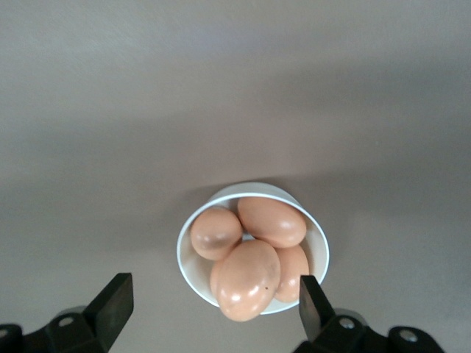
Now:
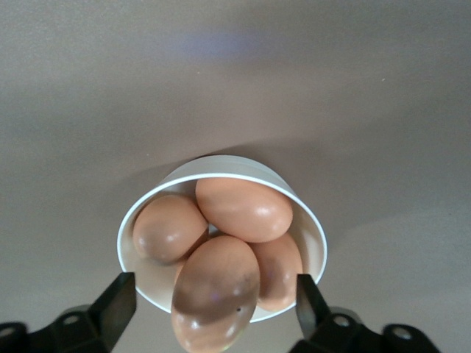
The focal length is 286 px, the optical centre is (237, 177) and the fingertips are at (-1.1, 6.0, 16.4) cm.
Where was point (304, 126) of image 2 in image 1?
[318, 165]
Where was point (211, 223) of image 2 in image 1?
[247, 231]
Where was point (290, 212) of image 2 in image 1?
[304, 228]
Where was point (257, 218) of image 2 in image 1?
[281, 229]
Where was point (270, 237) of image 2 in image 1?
[289, 244]
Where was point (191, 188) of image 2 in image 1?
[235, 204]
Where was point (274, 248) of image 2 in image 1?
[290, 254]
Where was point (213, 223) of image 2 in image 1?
[248, 230]
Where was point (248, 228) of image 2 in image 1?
[274, 236]
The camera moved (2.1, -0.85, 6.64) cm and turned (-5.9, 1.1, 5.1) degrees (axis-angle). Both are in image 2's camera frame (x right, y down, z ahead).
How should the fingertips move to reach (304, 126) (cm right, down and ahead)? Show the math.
Match in image 1: (318, 165)
Lens distortion: small
Without the rotation = (318, 165) rotated by (5.9, -1.1, -5.1) degrees = (310, 128)
Shift in x = 310 - 304 = 6 px, too small to triangulate
Depth by eye: about 17.2 cm
Right of the camera = (x - centre x) * depth / focal length = (304 - 237) * 17.2 / 286 = 4.0 cm
Down from the camera = (y - centre y) * depth / focal length = (126 - 177) * 17.2 / 286 = -3.1 cm
From the fingertips = (right, down, depth) - fingertips = (4.0, -3.1, 17.2) - (-1.1, 6.0, 16.4) = (5.1, -9.1, 0.8) cm
If I closed now, would that point be between the fingertips? no
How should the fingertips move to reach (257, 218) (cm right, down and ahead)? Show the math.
Match in image 1: (281, 229)
Lens distortion: small
Without the rotation = (281, 229) rotated by (5.9, -1.1, -5.1) degrees = (278, 195)
Shift in y = 195 - 218 = -23 px
Pixels from centre = 195 - 177 = 18 px
Depth = (focal length * move down - pixels from centre * move ahead) / shift = (286 * (-0.85) - 18 * 6.64) / (-23) = (-243.1 - 119.52) / (-23) = -362.62 / (-23) = 15.8 cm
Right of the camera = (x - centre x) * depth / focal length = (257 - 237) * 15.8 / 286 = 1.1 cm
Down from the camera = (y - centre y) * depth / focal length = (218 - 177) * 15.8 / 286 = 2.3 cm
From the fingertips = (right, down, depth) - fingertips = (1.1, 2.3, 15.8) - (-1.1, 6.0, 16.4) = (2.2, -3.7, -0.6) cm
If I closed now, would that point be between the fingertips? no
